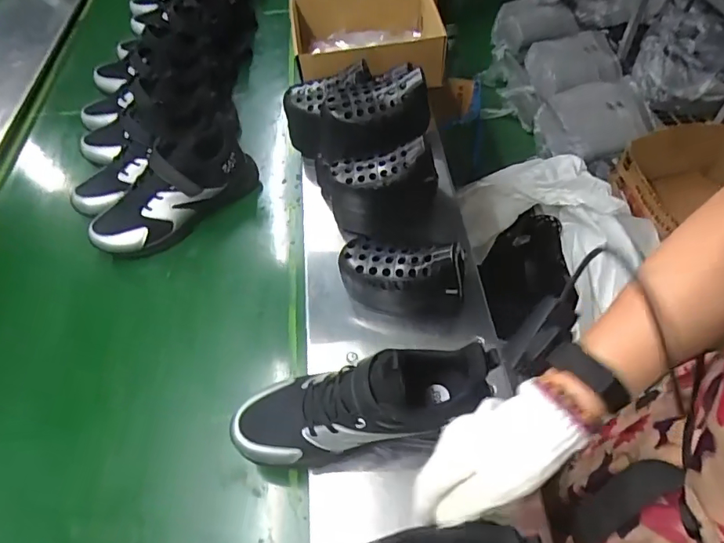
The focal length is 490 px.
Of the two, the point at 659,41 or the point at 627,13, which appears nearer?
the point at 659,41

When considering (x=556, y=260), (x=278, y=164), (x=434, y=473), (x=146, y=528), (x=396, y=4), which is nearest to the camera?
(x=434, y=473)

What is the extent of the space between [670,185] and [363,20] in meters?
0.803

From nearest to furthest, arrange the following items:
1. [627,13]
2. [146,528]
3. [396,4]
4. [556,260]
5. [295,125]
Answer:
[146,528] < [295,125] < [396,4] < [556,260] < [627,13]

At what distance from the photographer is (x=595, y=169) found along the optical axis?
1367mm

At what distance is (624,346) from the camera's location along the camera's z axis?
342 millimetres

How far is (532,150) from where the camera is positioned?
1.950 metres

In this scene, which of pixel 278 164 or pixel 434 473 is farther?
pixel 278 164

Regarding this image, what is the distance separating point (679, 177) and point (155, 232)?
3.754ft

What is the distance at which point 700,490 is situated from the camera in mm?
286

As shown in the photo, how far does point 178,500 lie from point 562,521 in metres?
0.405

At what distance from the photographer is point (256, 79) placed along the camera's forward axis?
3.446ft

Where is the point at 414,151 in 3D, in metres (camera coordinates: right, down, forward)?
(0.063, -0.145, 0.593)

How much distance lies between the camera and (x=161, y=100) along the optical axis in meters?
0.848

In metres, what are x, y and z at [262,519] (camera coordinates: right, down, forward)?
(-0.106, 0.264, 0.519)

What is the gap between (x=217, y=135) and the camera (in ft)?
2.460

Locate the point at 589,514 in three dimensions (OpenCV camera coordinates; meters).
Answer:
(0.210, 0.223, 0.449)

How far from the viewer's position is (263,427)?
49.8cm

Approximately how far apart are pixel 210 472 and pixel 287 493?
0.304 feet

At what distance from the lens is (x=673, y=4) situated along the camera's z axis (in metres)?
1.425

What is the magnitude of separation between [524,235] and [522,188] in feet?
0.557

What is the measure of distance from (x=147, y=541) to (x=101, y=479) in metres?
0.112

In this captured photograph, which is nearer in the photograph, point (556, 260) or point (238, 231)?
point (238, 231)
